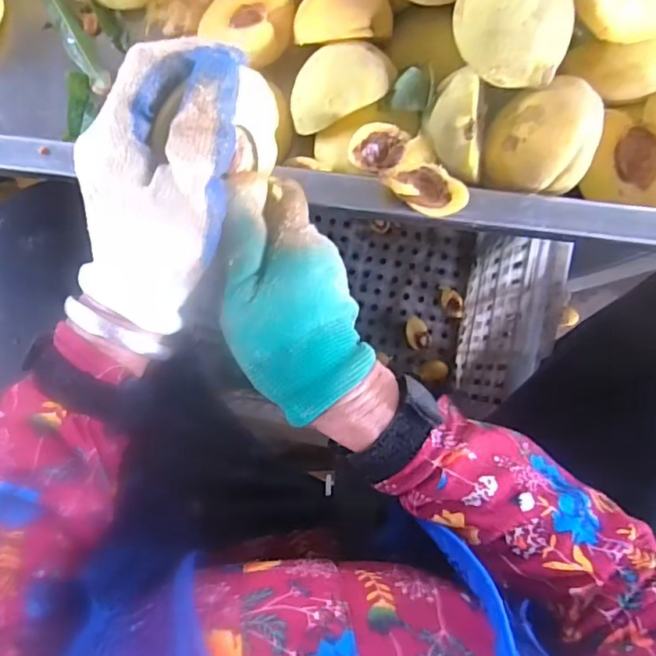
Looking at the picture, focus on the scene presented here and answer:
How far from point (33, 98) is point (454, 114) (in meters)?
0.285

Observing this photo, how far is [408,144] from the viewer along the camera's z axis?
33.5 centimetres

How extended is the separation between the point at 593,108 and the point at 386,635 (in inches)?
11.70

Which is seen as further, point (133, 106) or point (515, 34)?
point (515, 34)

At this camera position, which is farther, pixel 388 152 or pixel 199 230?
pixel 388 152

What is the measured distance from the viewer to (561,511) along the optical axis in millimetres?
272

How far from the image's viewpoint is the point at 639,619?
25.6 centimetres

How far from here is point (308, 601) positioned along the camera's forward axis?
0.243m

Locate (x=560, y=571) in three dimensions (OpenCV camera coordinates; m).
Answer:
(0.107, 0.116, 0.261)

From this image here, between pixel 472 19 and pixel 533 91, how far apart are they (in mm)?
52

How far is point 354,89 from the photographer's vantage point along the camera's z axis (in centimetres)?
32.9

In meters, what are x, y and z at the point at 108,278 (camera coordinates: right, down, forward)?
(-0.102, -0.022, 0.242)

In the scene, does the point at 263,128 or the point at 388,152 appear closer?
the point at 263,128

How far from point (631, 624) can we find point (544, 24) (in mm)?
299

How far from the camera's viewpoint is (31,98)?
0.374 meters

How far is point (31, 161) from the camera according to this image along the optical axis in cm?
31.5

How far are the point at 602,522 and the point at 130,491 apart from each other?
26.1cm

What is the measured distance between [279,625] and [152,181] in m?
0.198

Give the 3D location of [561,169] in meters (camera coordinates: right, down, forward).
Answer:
(0.128, -0.087, 0.330)

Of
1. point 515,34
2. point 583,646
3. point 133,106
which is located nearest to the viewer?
point 133,106

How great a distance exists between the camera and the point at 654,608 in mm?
258

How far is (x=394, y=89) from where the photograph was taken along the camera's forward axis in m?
0.337

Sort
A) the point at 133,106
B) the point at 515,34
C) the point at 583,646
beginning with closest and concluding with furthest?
the point at 133,106
the point at 583,646
the point at 515,34
